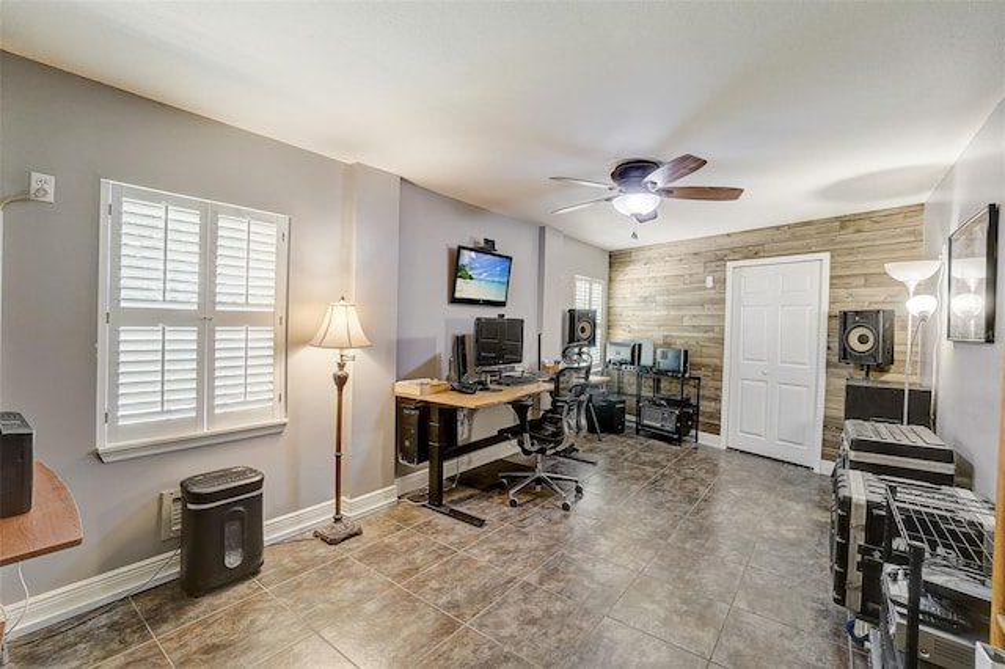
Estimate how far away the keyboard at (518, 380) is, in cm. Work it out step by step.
Edge pixels: (497, 382), (538, 377)
Actual size ≈ 38.9 cm
Apparent size = sqrt((538 - 497)^2 + (382 - 377)^2) = 41 px
Focal length ≈ 410 px
Distance = focal length * actual size / apparent size = 410 * 38.9 / 41 = 389.0 cm
